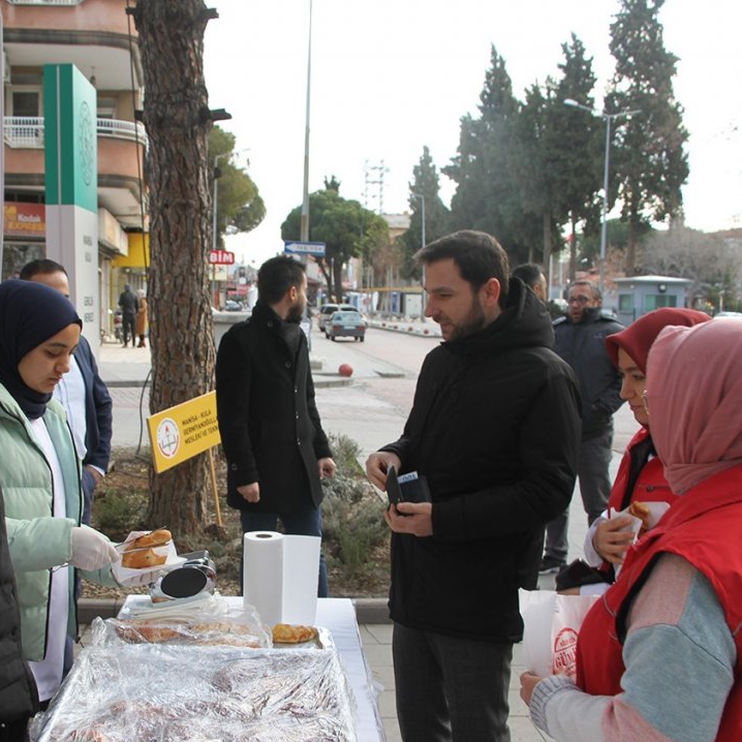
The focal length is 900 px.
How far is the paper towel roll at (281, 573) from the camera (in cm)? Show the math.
Edge pixels: (271, 531), (271, 627)
Real span ≈ 29.1 cm
Span in pixels = 627 - 531 = 96 px
Distance from the camera = focal length * real span / span in pixels = 900 * 29.1 / 96 = 272.8 cm
